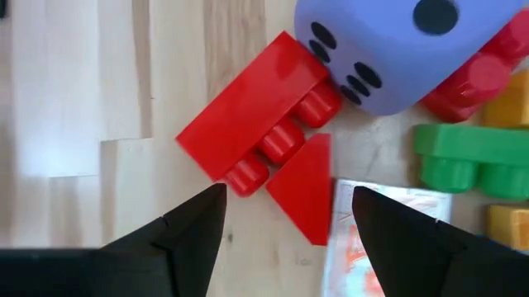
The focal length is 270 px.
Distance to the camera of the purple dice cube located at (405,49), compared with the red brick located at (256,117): closer.
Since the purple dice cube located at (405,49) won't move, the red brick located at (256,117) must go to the right in the image to meet it.
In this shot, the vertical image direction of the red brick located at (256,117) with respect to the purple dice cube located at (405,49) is down.
